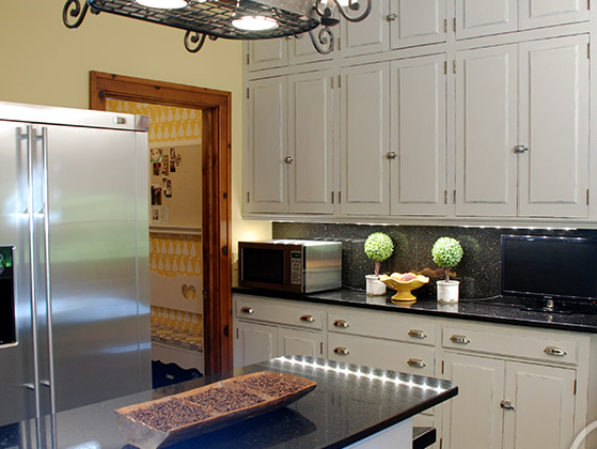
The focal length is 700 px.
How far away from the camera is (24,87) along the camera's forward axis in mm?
3472

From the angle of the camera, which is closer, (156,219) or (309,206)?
(309,206)

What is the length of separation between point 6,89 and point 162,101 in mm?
951

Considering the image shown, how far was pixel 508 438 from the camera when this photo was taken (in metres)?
3.40

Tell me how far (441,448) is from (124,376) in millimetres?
1677

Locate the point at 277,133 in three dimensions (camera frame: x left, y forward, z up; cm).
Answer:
(14, 449, 58)

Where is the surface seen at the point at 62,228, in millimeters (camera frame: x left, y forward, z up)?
(978, 2901, -16)

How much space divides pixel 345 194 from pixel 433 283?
2.42 feet

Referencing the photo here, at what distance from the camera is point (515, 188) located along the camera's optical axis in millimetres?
3544

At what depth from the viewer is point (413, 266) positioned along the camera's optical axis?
4.21 m

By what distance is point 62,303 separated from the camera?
2912mm

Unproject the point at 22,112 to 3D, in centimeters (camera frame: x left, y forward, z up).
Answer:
(109, 277, 44)

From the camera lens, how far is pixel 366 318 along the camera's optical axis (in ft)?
12.5

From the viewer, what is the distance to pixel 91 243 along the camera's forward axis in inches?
119

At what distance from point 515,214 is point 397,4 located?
1353 mm

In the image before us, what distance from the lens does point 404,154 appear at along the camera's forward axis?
3933 mm

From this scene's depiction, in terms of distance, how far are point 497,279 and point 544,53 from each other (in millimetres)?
1214

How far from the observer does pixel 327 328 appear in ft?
13.1

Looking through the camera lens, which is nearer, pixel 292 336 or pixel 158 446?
pixel 158 446

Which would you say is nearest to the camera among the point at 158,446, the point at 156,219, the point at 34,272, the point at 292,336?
the point at 158,446

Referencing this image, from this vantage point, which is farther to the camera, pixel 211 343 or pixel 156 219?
pixel 156 219

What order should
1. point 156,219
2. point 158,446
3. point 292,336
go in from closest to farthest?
point 158,446 < point 292,336 < point 156,219

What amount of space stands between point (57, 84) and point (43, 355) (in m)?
1.47
